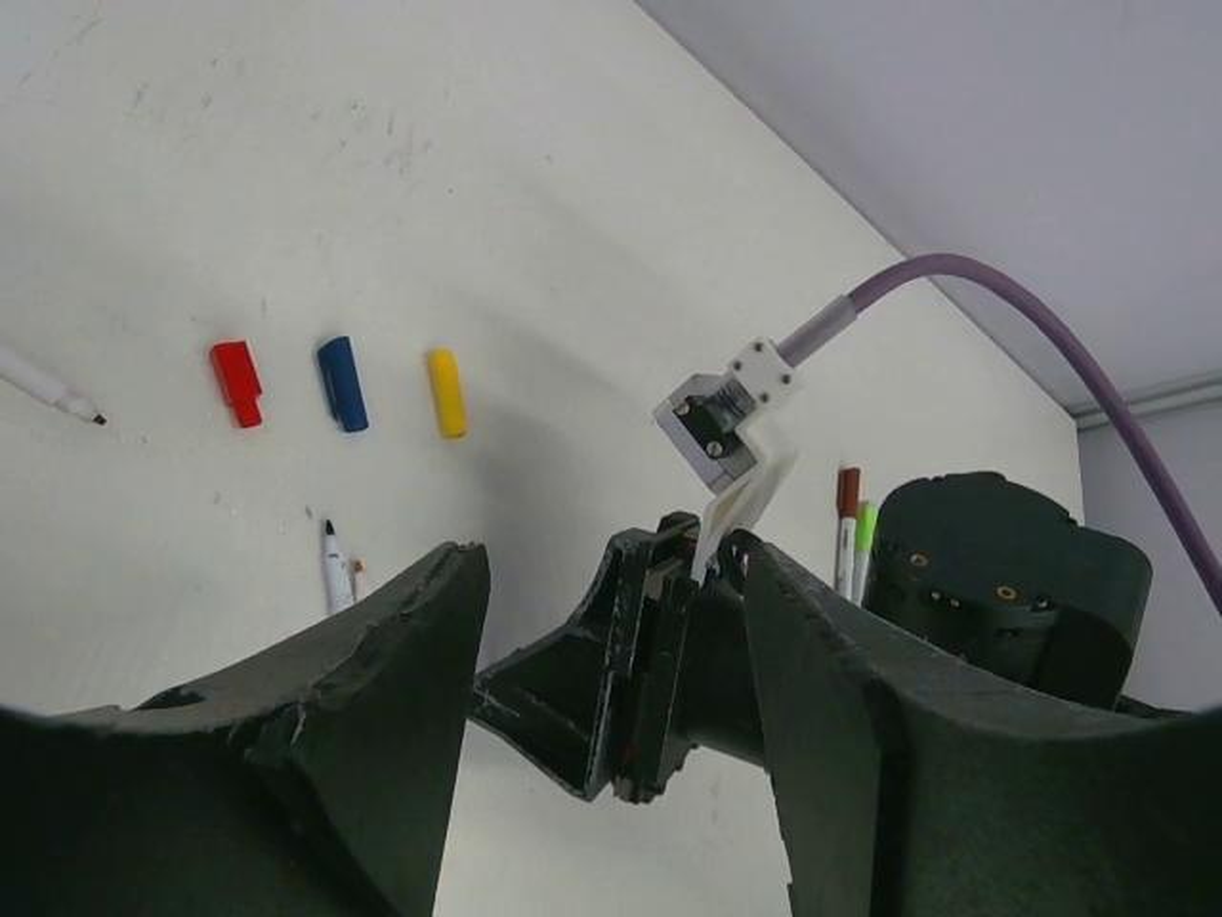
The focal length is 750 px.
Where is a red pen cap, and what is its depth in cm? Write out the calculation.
Pixel: (231, 358)
Endpoints: (227, 343), (253, 427)
Size in the image = sqrt((253 - 227)**2 + (427 - 343)**2) = 88 px
Real size ~ 3.4 cm
Depth = focal length * real size / size in the image = 750 * 3.4 / 88 = 29.0 cm
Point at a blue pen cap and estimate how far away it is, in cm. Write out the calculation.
Pixel: (340, 383)
Endpoints: (332, 340), (352, 431)
Size in the image = sqrt((352 - 332)**2 + (431 - 340)**2) = 93 px
Real size ~ 4.1 cm
Depth = focal length * real size / size in the image = 750 * 4.1 / 93 = 33.1 cm
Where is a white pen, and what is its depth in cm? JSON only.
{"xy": [20, 371], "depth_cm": 25.7}
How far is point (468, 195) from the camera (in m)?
0.400
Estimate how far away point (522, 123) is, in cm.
43.8
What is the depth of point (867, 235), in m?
0.674
